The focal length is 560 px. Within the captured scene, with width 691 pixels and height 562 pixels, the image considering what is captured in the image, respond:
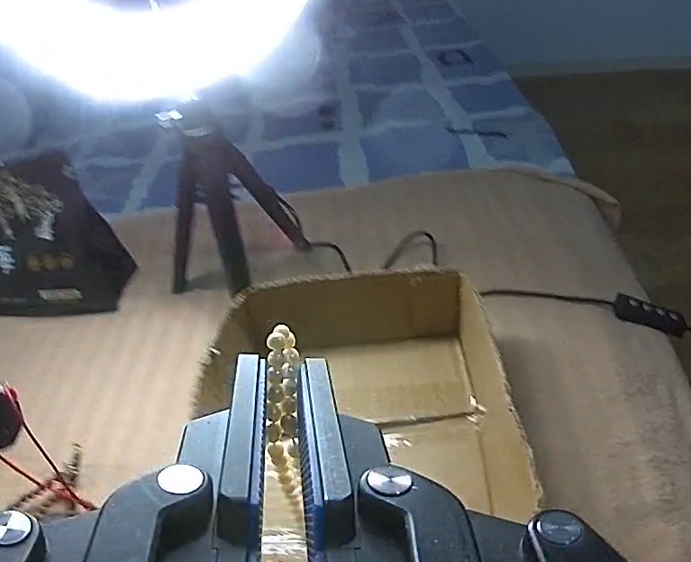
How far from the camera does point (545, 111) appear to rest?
1.417 metres

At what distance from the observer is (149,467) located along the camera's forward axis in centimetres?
35.7

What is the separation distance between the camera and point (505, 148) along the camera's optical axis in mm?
651

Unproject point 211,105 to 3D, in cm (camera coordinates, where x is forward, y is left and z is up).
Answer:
(38.8, 9.8, 13.0)

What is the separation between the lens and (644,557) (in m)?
0.262

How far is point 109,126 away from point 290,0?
28.61 inches

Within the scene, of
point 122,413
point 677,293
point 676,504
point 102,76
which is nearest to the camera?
point 676,504

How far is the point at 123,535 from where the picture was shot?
0.213 ft

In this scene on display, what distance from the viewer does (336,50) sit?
1.046 meters

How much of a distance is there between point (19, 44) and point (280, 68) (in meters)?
0.724

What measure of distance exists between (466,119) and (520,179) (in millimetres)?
189

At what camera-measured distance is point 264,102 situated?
2.864 feet

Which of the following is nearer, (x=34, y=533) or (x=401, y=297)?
(x=34, y=533)

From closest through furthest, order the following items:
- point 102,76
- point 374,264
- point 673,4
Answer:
point 102,76
point 374,264
point 673,4

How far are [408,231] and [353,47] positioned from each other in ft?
2.165

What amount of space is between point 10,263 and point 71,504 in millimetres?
271

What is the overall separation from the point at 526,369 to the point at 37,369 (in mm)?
410

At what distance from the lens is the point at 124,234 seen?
1.953ft

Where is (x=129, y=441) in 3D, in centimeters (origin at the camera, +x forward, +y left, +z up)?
(37.6, 15.5, -12.2)

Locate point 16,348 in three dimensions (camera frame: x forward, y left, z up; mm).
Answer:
(465, 312, -72)

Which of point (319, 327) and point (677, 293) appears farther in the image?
point (677, 293)

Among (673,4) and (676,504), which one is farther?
(673,4)

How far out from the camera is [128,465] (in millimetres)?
360
